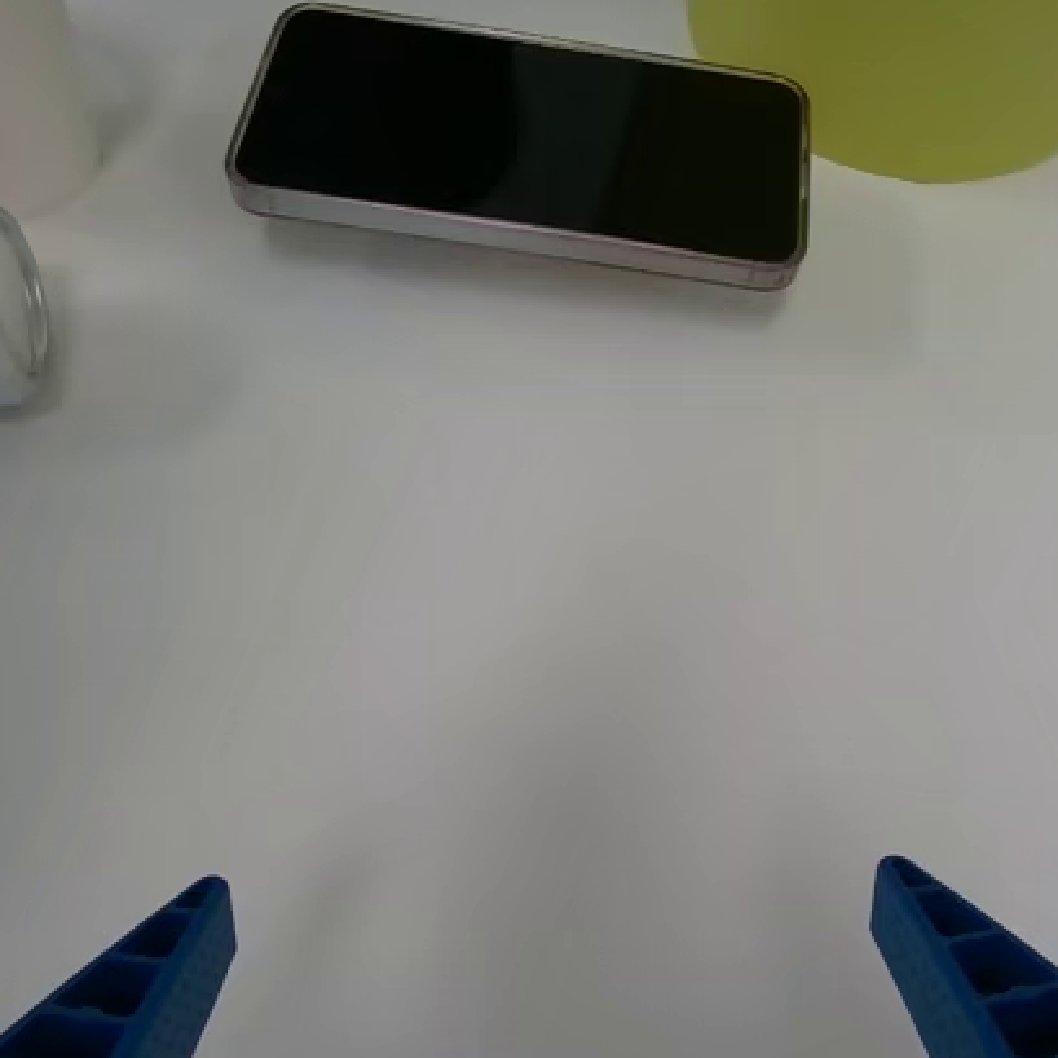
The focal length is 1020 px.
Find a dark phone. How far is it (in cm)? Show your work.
Pixel: (518, 146)
Endpoints: (247, 103), (807, 188)
Size in pixels = √((807 - 247)² + (188 - 103)²) = 566 px
Real size ≈ 16.2 cm
Depth = focal length × real size / size in pixels = 1020 × 16.2 / 566 = 29.2 cm
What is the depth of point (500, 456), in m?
0.285
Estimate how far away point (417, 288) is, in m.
0.310
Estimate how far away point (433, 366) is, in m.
0.297
